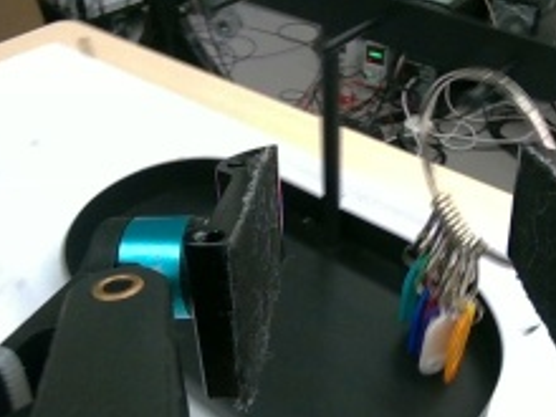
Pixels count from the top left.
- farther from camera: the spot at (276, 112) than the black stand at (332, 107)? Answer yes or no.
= Yes
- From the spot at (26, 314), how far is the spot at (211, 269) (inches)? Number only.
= 13
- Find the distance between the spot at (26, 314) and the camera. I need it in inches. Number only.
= 15
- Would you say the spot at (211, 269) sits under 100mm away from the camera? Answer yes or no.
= Yes
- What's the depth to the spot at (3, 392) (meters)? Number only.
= 0.07
